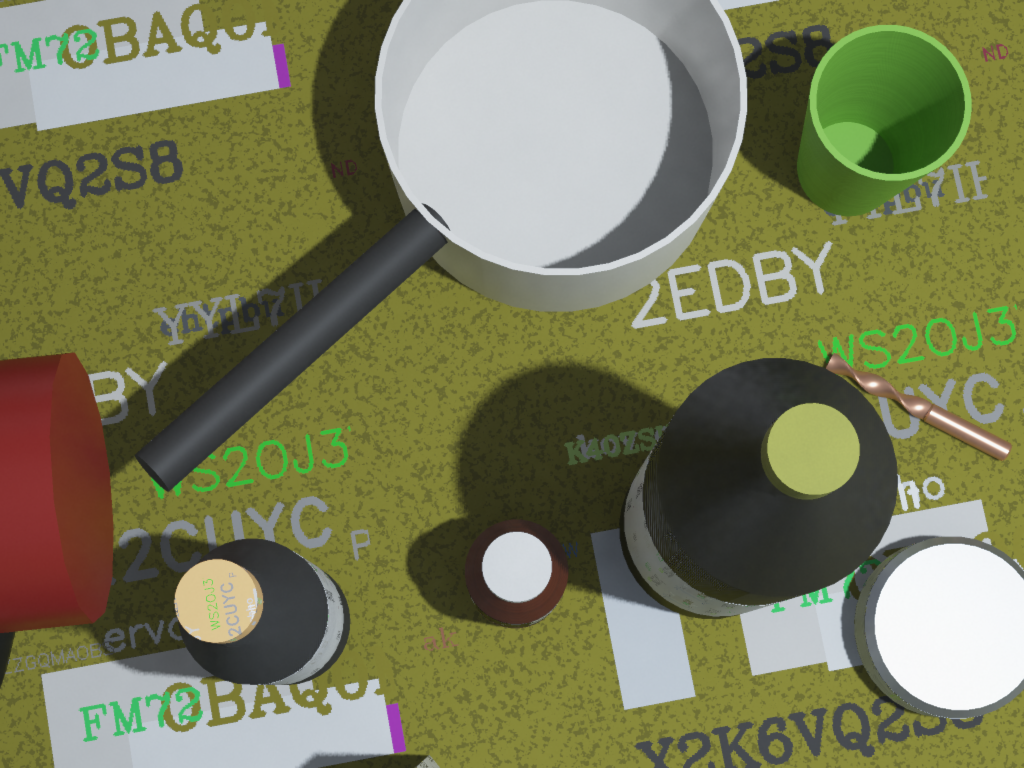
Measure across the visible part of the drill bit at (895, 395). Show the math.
Real size ≈ 9.8 cm
Edges: (829, 361), (1008, 453)
Size in the image = √((1008 − 829)² + (453 − 361)²) = 201 px
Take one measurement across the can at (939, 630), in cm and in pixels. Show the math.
Real size ≈ 8.3 cm
Edges: (939, 537), (939, 716)
Size in the image = 716 − 537 = 179 px
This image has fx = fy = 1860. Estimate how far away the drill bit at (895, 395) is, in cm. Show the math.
Depth = focal length × real size / size in the image = 1860 × 9.8 / 201 = 90.7 cm
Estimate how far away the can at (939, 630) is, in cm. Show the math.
Depth = focal length × real size / size in the image = 1860 × 8.3 / 179 = 86.2 cm
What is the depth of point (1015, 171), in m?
0.94
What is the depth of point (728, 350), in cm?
92.4
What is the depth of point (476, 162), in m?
0.93
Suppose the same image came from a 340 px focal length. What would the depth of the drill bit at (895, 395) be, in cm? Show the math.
Depth = focal length × real size / size in the image = 340 × 9.8 / 201 = 16.6 cm
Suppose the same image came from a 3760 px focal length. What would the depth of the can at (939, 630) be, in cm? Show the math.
Depth = focal length × real size / size in the image = 3760 × 8.3 / 179 = 174.3 cm
